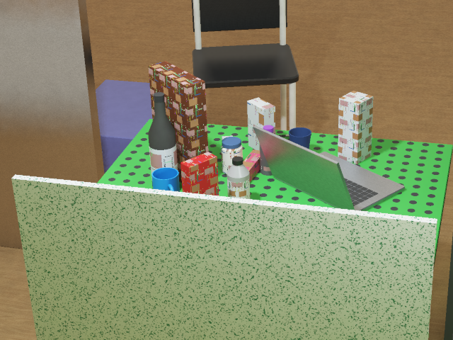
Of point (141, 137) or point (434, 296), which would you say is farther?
point (434, 296)

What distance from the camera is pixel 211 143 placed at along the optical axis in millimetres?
3044

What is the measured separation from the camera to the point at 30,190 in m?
2.346

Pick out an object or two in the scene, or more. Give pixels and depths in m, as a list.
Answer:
- jar [230, 151]: 2.805 m
- bottle [161, 137]: 2.659 m

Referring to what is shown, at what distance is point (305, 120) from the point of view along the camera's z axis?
4723mm

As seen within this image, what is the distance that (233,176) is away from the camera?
8.621 ft

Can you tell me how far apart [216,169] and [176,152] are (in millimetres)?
189

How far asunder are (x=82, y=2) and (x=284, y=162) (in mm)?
998

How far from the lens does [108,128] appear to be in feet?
13.558

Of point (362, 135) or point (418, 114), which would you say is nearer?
point (362, 135)

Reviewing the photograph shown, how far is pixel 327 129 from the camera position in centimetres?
462.1

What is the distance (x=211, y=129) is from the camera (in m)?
3.137

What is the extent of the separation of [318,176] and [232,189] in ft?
0.775

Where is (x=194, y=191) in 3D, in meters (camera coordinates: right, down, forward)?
(-0.085, 0.057, 2.550)

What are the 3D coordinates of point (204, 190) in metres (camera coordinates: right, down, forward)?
(-0.057, 0.054, 2.574)

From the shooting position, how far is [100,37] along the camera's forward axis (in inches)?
231.85

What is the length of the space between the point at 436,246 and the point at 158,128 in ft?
2.644

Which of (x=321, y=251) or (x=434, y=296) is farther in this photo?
(x=434, y=296)
